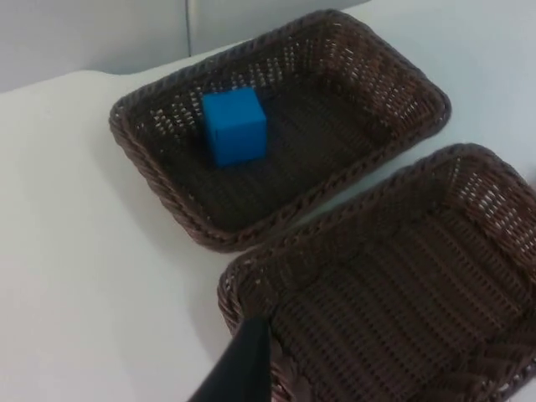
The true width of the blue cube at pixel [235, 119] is 2 inches.
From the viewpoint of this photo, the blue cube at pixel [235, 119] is 19 inches away.
